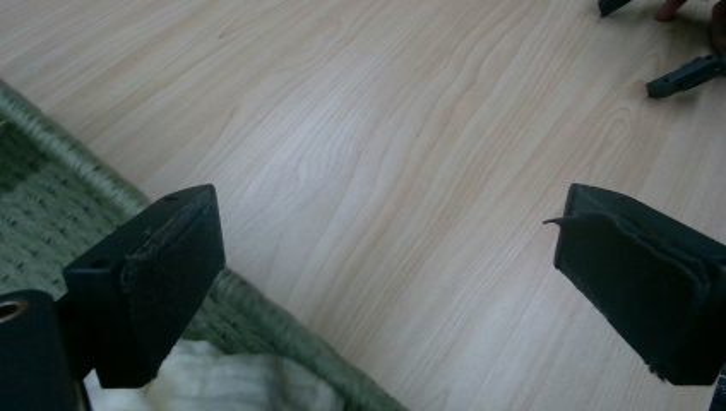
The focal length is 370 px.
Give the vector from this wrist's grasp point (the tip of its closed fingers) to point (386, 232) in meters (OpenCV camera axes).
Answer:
(0.005, 0.015, 0.134)

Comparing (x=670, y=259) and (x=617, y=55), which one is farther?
(x=617, y=55)

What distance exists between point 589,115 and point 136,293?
330mm

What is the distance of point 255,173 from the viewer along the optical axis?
258 mm

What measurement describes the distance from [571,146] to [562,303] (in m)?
0.121

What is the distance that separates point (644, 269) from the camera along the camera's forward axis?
6.7 centimetres

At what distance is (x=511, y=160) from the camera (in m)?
0.273

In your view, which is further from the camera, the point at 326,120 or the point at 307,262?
the point at 326,120

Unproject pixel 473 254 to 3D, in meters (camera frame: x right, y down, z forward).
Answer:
(0.072, 0.032, 0.242)

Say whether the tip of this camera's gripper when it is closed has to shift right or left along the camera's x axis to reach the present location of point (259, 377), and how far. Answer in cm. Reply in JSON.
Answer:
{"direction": "left", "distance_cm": 6.0}

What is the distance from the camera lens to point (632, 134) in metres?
0.288

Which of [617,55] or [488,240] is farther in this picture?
[617,55]

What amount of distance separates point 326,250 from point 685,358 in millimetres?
193

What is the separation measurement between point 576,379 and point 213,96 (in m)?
0.309

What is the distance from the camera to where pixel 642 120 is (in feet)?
0.964

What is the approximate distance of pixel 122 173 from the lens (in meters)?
0.253

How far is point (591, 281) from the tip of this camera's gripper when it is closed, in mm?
53

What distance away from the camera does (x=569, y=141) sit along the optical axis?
28.2cm

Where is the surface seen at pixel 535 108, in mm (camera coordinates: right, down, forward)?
(136, -77, 293)

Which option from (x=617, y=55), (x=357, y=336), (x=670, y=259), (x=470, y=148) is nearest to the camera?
(x=670, y=259)

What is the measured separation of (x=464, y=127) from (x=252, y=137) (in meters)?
0.159

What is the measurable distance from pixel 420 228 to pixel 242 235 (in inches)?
4.58

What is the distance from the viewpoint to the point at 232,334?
0.688 ft

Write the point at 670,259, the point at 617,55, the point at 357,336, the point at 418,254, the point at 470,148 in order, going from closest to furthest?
1. the point at 670,259
2. the point at 357,336
3. the point at 418,254
4. the point at 470,148
5. the point at 617,55

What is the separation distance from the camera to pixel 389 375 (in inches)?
8.27

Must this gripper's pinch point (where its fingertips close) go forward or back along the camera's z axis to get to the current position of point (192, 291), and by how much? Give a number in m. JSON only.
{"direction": "back", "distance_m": 0.032}

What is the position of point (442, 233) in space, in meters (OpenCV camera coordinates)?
(0.053, 0.019, 0.247)
